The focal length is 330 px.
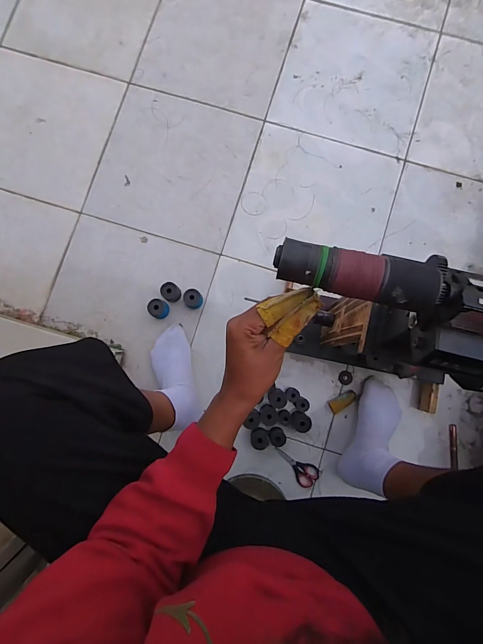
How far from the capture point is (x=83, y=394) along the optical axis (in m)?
0.423

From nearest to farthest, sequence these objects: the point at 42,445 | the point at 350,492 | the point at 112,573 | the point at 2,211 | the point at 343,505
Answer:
the point at 112,573 < the point at 42,445 < the point at 343,505 < the point at 350,492 < the point at 2,211

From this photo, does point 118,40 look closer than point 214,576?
No

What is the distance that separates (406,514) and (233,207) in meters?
0.779

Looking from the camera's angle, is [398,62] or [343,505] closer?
[343,505]

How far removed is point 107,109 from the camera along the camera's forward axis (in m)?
0.919

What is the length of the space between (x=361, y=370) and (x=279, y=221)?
0.451 m

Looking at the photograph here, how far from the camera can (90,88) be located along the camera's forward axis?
3.052 feet

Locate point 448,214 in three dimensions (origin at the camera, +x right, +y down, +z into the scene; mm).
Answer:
(555, -288, 886)

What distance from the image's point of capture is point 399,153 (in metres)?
0.905

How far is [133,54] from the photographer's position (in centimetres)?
94.0

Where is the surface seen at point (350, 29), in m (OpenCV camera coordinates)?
(0.309, -0.829, 0.936)

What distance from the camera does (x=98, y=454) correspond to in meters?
0.428

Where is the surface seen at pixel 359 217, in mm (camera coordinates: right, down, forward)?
(317, -279, 884)

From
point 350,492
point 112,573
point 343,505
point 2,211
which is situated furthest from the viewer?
point 2,211

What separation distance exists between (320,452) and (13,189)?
108.0 centimetres

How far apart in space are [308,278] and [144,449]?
40.2cm

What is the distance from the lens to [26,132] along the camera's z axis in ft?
3.015

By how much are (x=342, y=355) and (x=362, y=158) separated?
1.817ft

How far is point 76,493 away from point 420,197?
100.3 cm

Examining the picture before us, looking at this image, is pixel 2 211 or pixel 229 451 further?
pixel 2 211

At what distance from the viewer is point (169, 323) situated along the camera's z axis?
0.861 metres

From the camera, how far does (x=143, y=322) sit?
0.859 metres
